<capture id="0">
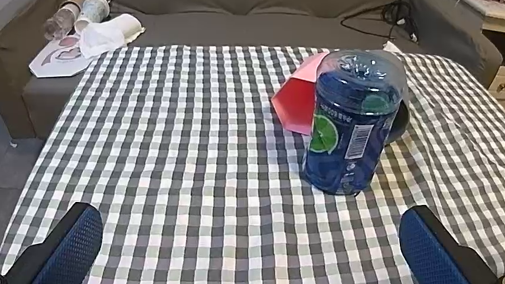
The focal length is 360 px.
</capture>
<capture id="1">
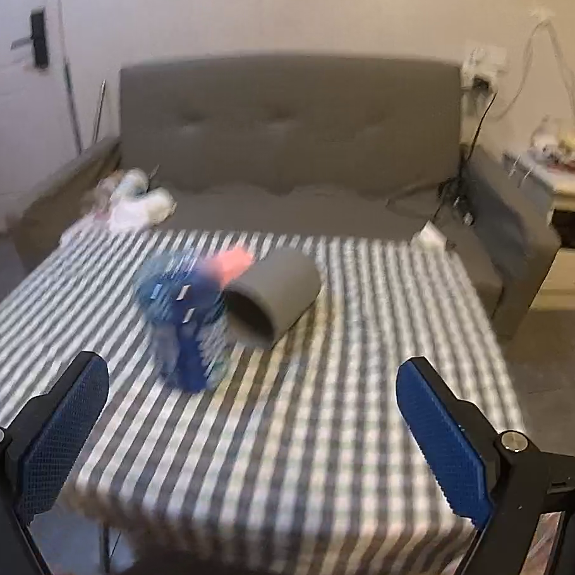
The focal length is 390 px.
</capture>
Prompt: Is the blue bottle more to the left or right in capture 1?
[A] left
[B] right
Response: A

